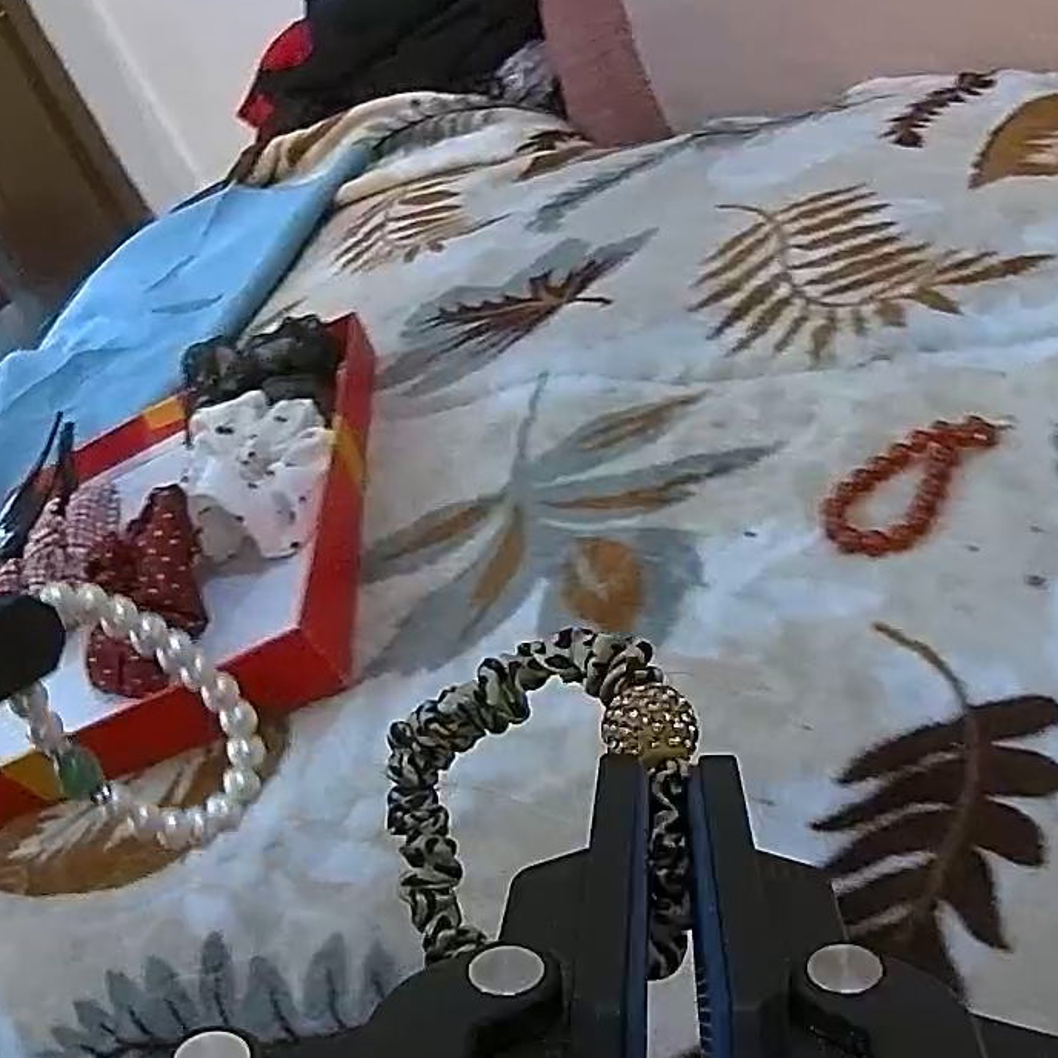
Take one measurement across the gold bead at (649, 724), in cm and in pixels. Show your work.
Actual size ≈ 1.3 cm
Edge pixels: (602, 724), (697, 724)
Apparent size = 697 - 602 = 95 px
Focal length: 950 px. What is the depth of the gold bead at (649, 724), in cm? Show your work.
Distance = focal length · actual size / apparent size = 950 · 1.3 / 95 = 13.0 cm
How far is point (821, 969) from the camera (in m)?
0.074
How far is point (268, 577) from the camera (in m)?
0.366
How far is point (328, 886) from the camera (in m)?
0.243
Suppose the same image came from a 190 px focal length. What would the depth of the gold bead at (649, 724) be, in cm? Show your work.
Distance = focal length · actual size / apparent size = 190 · 1.3 / 95 = 2.6 cm
